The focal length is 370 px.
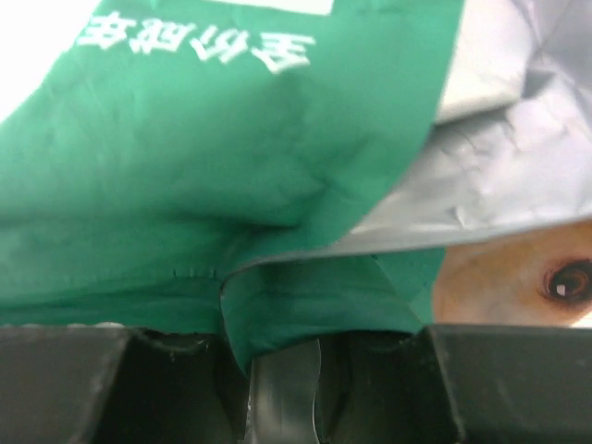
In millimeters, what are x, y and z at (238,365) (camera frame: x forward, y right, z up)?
(82, -13, -33)

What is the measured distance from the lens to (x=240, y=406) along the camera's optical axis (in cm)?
8.7

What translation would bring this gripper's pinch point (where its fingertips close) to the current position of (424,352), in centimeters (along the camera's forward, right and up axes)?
(-11.4, 1.6, 0.6)

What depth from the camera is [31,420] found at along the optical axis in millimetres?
28

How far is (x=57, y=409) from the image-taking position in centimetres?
2.9

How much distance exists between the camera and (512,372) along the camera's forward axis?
0.101ft

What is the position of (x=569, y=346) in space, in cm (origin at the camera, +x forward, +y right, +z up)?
(3.3, 2.5, -1.1)

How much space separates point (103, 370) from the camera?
0.031 metres

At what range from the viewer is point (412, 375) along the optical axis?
0.039m

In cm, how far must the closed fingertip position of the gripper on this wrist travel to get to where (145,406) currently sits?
11.1

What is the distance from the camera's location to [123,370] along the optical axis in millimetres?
34

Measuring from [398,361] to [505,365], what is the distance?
0.013 meters

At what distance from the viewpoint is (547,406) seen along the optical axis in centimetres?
2.9

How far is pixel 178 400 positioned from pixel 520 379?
0.042 m

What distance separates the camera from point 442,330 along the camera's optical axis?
1.33 inches

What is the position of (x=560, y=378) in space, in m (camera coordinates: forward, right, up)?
(0.031, 0.023, -0.013)

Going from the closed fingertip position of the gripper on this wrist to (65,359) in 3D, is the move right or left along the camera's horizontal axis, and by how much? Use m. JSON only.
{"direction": "left", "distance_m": 0.017}
